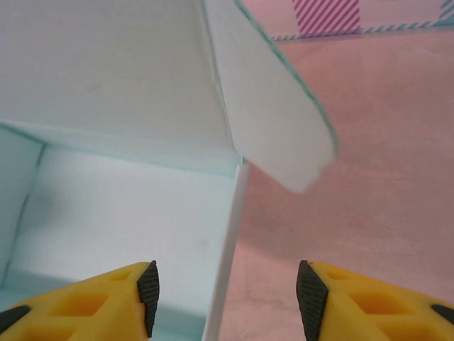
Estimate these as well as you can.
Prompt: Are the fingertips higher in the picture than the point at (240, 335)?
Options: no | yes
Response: yes

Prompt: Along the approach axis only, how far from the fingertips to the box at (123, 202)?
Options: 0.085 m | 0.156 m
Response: 0.085 m

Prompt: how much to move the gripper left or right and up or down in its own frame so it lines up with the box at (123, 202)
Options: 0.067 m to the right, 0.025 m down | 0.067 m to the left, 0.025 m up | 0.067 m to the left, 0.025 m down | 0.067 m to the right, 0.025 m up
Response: 0.067 m to the left, 0.025 m down

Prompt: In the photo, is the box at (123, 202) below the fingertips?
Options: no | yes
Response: no

